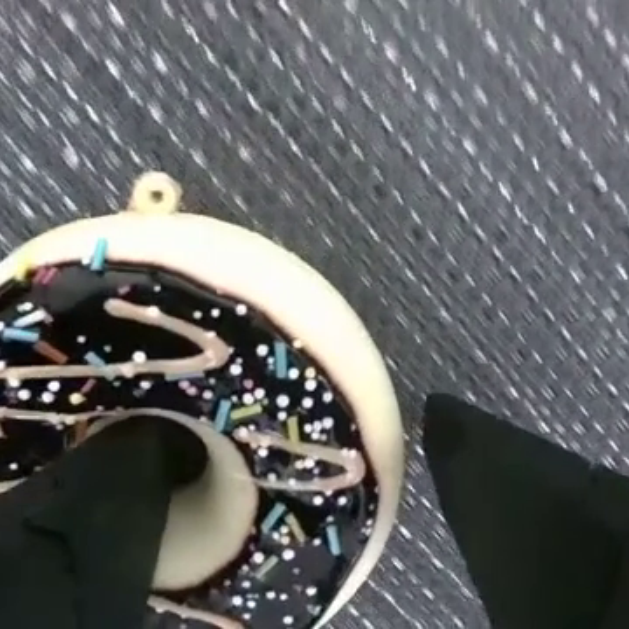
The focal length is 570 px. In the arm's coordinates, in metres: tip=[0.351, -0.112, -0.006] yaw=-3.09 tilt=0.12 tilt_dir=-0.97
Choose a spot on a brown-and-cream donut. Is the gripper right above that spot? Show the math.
Brown-and-cream donut: pixel (194, 420)
Going straight down, the gripper lands at: (304, 415)
Error right in the image ~ -0.018 m
Error up in the image ~ 0.010 m
Image right, in the arm's axes = (cos(yaw), sin(yaw)) = (cos(-3.09), sin(-3.09)) = (-0.999, -0.052)
Image up, in the arm's axes = (-sin(yaw), cos(yaw)) = (0.052, -0.999)
Move = error right * image right + error up * image up = -0.018 * (-0.999, -0.052) + 0.010 * (0.052, -0.999) = (0.019, -0.009) m
Goal = tip + move = (0.351, -0.112) + (0.019, -0.009) = (0.370, -0.121) m
Distance to move = sqrt(0.019**2 + (-0.009)**2) = 0.021 m
Lined up (within 0.02 m)? 0.021 >= 0.02, so no
